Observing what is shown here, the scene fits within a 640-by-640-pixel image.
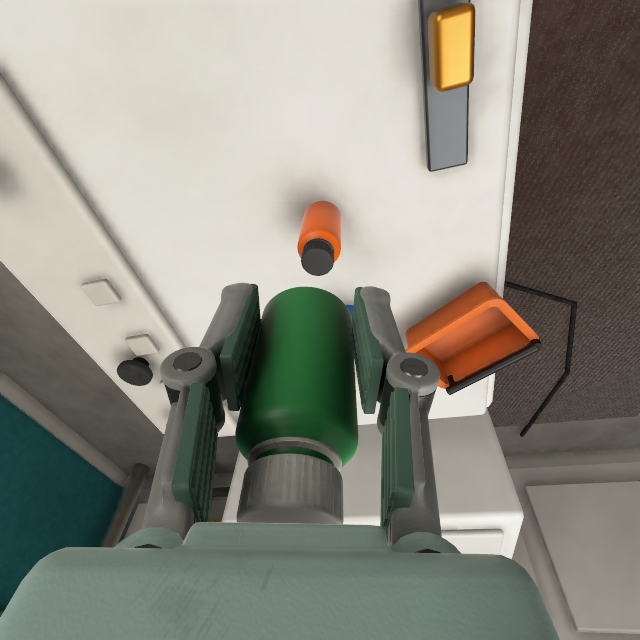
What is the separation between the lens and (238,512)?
0.096 m

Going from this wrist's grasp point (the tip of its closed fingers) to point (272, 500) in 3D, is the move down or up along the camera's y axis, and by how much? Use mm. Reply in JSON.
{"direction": "down", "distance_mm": 41}

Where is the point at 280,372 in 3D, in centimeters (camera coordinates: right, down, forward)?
(-1.3, 1.7, 11.4)

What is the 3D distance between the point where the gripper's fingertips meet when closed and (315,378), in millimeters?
28

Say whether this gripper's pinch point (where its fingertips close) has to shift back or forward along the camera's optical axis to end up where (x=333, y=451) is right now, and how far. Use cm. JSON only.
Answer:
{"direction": "back", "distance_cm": 3.1}

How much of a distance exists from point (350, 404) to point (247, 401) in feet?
0.107

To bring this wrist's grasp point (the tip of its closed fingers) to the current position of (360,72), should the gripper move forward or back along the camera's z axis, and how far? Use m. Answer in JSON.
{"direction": "forward", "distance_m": 0.187}

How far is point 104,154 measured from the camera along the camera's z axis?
384 mm

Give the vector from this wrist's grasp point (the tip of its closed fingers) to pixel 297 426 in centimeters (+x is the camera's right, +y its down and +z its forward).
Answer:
(-0.1, 2.6, -3.4)

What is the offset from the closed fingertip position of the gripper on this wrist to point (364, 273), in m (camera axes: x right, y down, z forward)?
(0.063, -0.064, 0.326)

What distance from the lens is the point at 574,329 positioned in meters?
1.584

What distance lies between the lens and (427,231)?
419 millimetres

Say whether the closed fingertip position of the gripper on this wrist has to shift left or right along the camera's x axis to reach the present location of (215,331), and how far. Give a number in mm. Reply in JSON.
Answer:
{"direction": "left", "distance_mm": 28}

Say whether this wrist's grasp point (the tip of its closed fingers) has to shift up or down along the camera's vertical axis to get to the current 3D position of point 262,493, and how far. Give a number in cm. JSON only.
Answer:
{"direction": "down", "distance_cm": 4.0}

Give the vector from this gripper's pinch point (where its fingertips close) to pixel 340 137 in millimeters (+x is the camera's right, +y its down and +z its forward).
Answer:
(26, -186, 223)

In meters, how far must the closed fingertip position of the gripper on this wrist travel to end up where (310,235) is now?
0.230

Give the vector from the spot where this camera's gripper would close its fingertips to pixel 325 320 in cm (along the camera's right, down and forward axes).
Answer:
(0.8, -0.4, -0.2)

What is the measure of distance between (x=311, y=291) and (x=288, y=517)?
82 mm

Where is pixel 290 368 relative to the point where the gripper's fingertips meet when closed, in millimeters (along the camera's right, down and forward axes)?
(-4, 11, -22)

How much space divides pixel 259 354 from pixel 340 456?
0.044 metres
